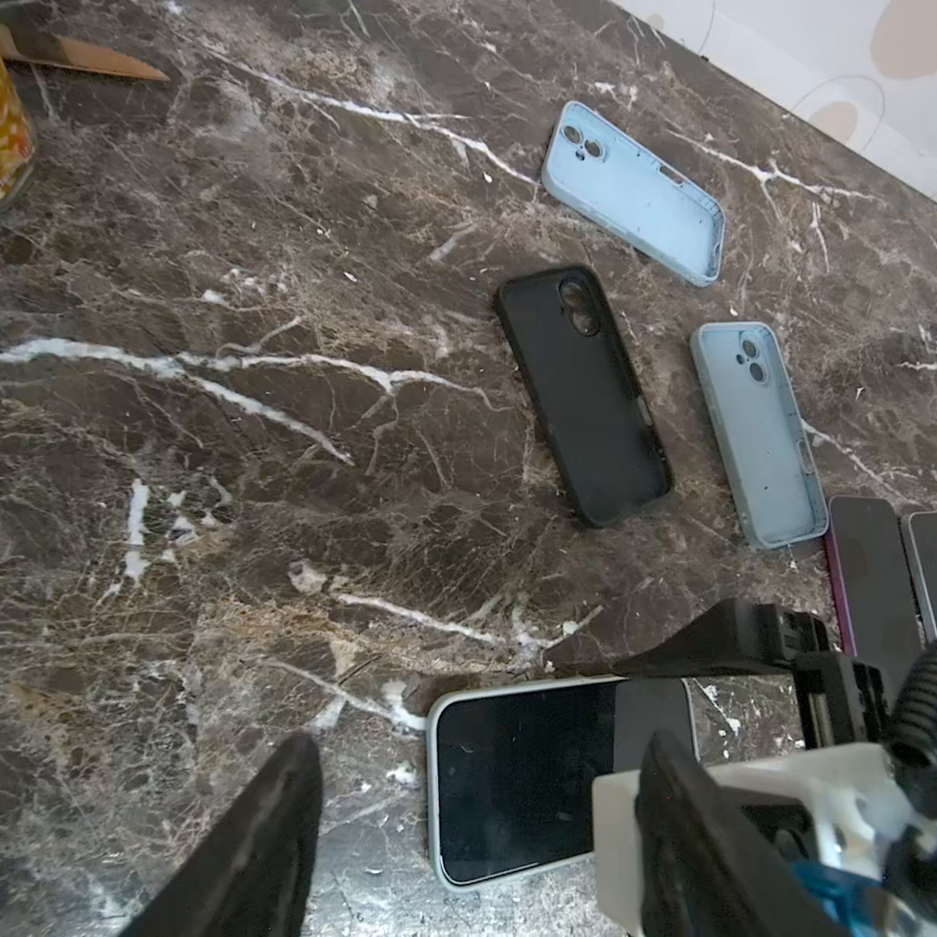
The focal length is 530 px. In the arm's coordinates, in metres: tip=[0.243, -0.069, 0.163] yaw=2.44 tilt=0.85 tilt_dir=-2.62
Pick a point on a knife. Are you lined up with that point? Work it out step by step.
Knife: pixel (34, 47)
Going straight down, the gripper lands at: (343, 701)
Offset right in the image: about -0.167 m
Offset up in the image: about 0.277 m
Image right, in the arm's axes = (cos(yaw), sin(yaw)) = (cos(2.44), sin(2.44)) = (-0.764, 0.645)
Image up, in the arm's axes = (-sin(yaw), cos(yaw)) = (-0.645, -0.764)
Move = offset right * image right + offset up * image up = -0.167 * (-0.764, 0.645) + 0.277 * (-0.645, -0.764) = (-0.051, -0.319) m
Goal = tip + move = (0.243, -0.069) + (-0.051, -0.319) = (0.192, -0.388) m
Length of the move = sqrt((-0.051)^2 + (-0.319)^2) = 0.323 m
Lined up (within 0.02 m)? 0.323 >= 0.02, so no
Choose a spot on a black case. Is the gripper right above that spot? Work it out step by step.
Black case: pixel (575, 368)
Going straight down, the gripper lands at: (343, 701)
Offset right in the image: about 0.126 m
Offset up in the image: about 0.175 m
Image right, in the arm's axes = (cos(yaw), sin(yaw)) = (cos(2.44), sin(2.44)) = (-0.764, 0.645)
Image up, in the arm's axes = (-sin(yaw), cos(yaw)) = (-0.645, -0.764)
Move = offset right * image right + offset up * image up = 0.126 * (-0.764, 0.645) + 0.175 * (-0.645, -0.764) = (-0.209, -0.052) m
Goal = tip + move = (0.243, -0.069) + (-0.209, -0.052) = (0.034, -0.121) m
Length of the move = sqrt((-0.209)^2 + (-0.052)^2) = 0.215 m
Lined up (within 0.02 m)? 0.215 >= 0.02, so no
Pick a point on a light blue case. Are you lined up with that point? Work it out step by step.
Light blue case: pixel (607, 177)
Going straight down, the gripper lands at: (343, 701)
Offset right in the image: about 0.159 m
Offset up in the image: about 0.322 m
Image right, in the arm's axes = (cos(yaw), sin(yaw)) = (cos(2.44), sin(2.44)) = (-0.764, 0.645)
Image up, in the arm's axes = (-sin(yaw), cos(yaw)) = (-0.645, -0.764)
Move = offset right * image right + offset up * image up = 0.159 * (-0.764, 0.645) + 0.322 * (-0.645, -0.764) = (-0.329, -0.143) m
Goal = tip + move = (0.243, -0.069) + (-0.329, -0.143) = (-0.086, -0.212) m
Length of the move = sqrt((-0.329)^2 + (-0.143)^2) = 0.359 m
Lined up (within 0.02 m)? 0.359 >= 0.02, so no
